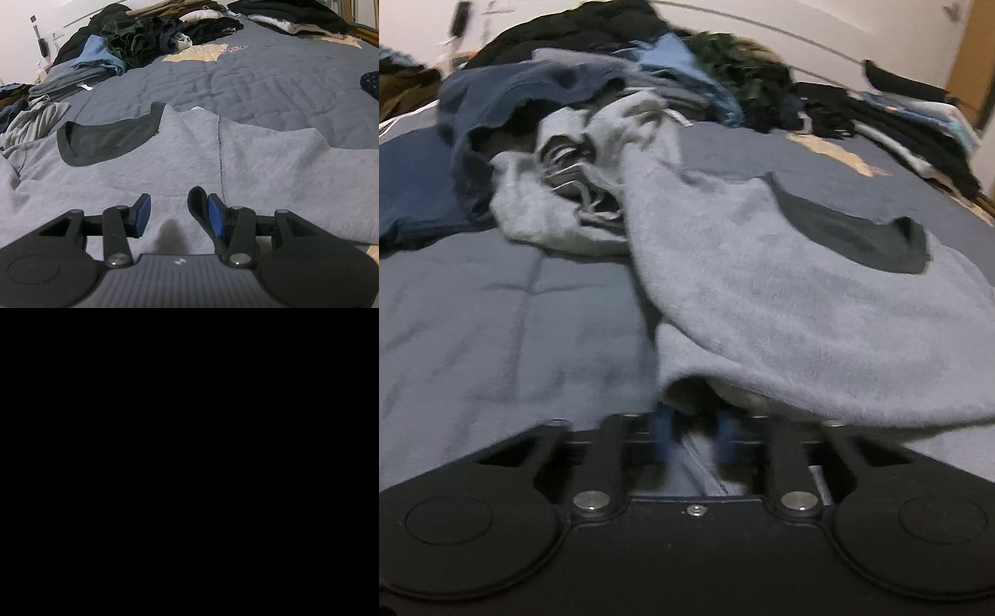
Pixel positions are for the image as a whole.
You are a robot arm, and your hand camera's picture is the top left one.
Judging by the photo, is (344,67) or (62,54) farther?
(62,54)

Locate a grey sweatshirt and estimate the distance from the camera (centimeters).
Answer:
(181, 163), 24.0 centimeters

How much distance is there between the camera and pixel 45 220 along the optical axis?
0.694ft

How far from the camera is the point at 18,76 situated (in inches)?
61.07

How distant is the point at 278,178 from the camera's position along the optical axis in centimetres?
18.8

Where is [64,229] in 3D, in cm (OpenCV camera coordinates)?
(-5.2, 3.2, 7.1)

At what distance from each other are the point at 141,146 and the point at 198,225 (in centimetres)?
15.1

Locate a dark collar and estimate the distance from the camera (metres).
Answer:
[106,140], 0.312 metres

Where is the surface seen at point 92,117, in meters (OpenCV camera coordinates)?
(-0.208, -0.078, 0.406)

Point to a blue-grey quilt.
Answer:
(265,79)

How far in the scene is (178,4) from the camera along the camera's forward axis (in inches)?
41.69

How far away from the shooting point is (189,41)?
67.6cm

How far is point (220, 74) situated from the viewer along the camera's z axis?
0.432 metres

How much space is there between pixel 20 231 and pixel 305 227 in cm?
32.0

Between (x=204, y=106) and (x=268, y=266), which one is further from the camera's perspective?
(x=204, y=106)

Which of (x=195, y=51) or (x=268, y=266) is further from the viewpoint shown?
(x=195, y=51)

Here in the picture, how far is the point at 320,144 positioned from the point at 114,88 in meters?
0.497

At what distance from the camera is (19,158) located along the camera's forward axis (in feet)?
1.061

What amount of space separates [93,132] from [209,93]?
224 millimetres

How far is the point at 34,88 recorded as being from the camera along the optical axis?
551 millimetres
